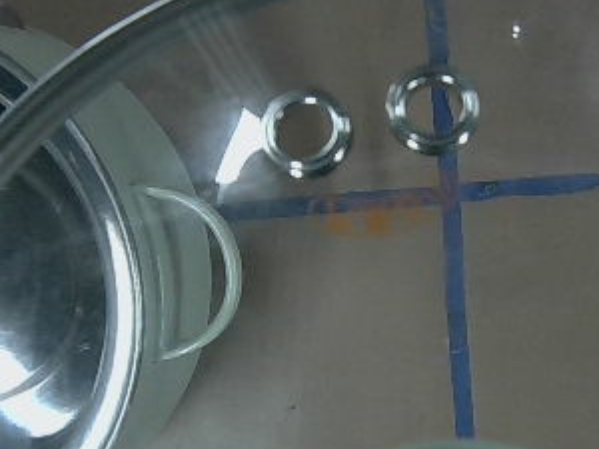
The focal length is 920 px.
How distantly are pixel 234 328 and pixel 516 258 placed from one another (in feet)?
0.507

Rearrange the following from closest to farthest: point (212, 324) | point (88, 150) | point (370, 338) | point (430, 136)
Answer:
1. point (88, 150)
2. point (212, 324)
3. point (430, 136)
4. point (370, 338)

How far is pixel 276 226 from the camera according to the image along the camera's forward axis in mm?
489

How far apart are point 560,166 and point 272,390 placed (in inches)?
7.61

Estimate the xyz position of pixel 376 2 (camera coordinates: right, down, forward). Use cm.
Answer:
(3.6, -10.2, 43.4)

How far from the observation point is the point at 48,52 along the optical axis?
16.17 inches

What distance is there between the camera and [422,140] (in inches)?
18.10

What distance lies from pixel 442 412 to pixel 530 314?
0.071 meters

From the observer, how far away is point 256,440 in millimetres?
502

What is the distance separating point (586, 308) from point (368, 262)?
0.118m

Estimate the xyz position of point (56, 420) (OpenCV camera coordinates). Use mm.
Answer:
(-108, 88, 421)

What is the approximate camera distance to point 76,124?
36.0 centimetres

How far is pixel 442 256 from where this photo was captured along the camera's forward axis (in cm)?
48.1

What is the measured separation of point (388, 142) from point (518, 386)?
0.483 ft

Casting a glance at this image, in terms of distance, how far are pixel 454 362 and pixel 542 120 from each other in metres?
0.135

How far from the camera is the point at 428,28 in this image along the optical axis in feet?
1.454

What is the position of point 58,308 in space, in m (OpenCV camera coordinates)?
(-0.107, 0.038, 0.423)

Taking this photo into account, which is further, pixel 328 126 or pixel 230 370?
pixel 230 370

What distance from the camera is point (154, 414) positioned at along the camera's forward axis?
1.374 feet

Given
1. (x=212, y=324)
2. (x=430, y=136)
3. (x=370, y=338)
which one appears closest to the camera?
(x=212, y=324)

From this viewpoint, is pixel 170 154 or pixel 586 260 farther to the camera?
pixel 586 260

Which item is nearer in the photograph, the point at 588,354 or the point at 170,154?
the point at 170,154

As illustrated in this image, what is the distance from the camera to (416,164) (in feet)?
1.568
